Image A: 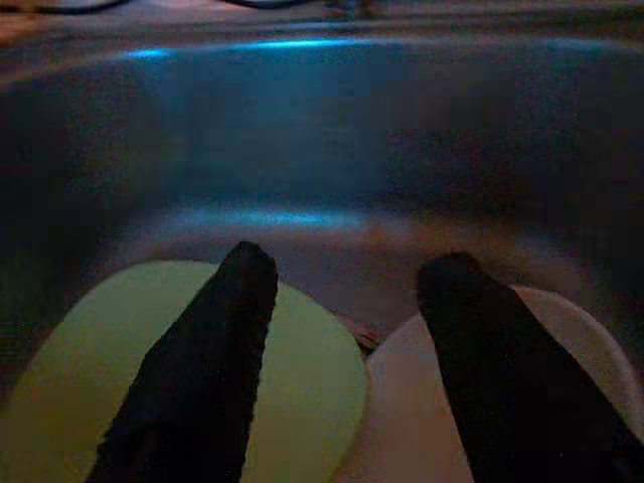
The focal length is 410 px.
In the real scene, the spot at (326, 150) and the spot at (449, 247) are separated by 12.5cm, point to point.
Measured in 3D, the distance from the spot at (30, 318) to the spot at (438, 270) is 28.5cm.
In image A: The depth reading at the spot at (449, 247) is 32.5cm.
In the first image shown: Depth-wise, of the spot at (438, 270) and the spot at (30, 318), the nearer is the spot at (438, 270).
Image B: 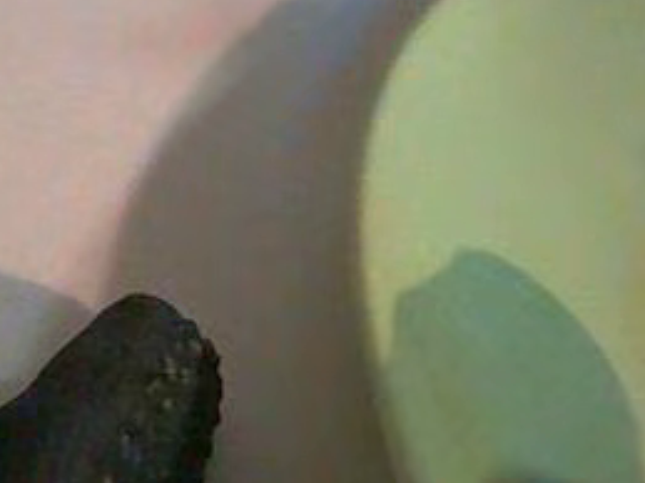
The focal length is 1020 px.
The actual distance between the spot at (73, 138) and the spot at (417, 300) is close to 5.4cm.
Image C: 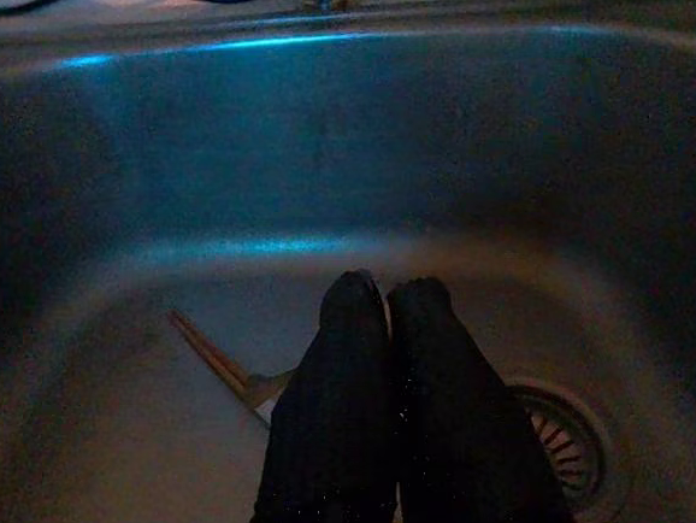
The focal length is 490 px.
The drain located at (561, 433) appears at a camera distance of 27.8cm.
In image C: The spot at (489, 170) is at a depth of 30.5cm.
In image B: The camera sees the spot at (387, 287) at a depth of 10.8cm.
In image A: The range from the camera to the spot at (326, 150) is 30.0cm.
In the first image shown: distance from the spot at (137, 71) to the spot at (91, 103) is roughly 3.9cm
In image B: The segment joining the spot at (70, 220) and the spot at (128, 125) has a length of 2.0cm.
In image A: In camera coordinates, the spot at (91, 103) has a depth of 27.8cm.
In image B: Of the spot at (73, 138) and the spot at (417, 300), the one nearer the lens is the spot at (417, 300).
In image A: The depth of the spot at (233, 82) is 27.8cm.
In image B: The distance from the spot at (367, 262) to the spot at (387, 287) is 0.3cm.
